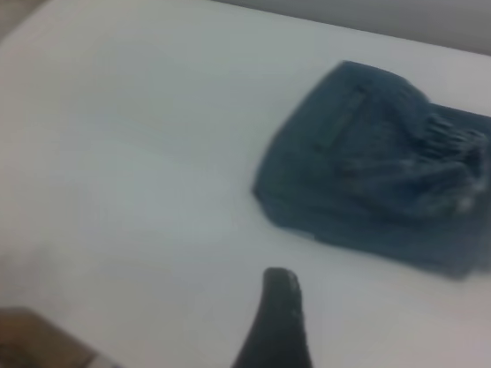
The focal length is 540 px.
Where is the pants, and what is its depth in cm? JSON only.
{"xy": [380, 175], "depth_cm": 56.5}
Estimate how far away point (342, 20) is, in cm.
91.2
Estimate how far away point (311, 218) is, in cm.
62.1
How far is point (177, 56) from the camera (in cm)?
86.9
